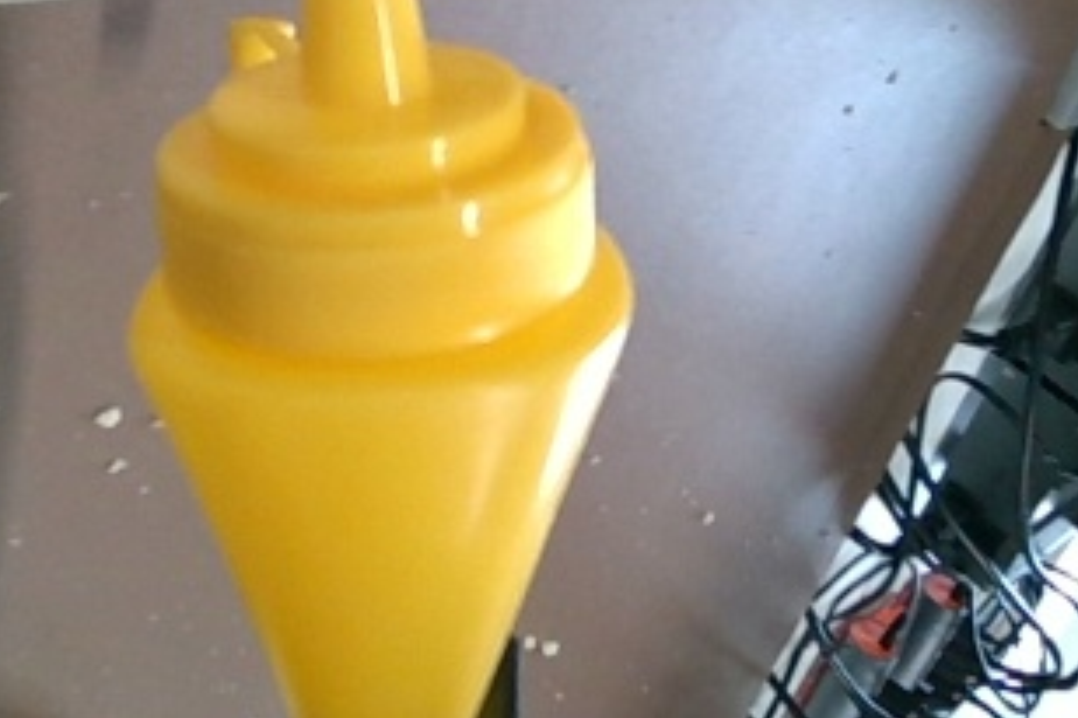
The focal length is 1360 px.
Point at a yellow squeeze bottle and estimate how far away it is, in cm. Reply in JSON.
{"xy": [383, 313], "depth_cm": 10.5}
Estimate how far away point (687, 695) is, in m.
0.611
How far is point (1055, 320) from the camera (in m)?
0.606
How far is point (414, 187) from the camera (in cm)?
10.6
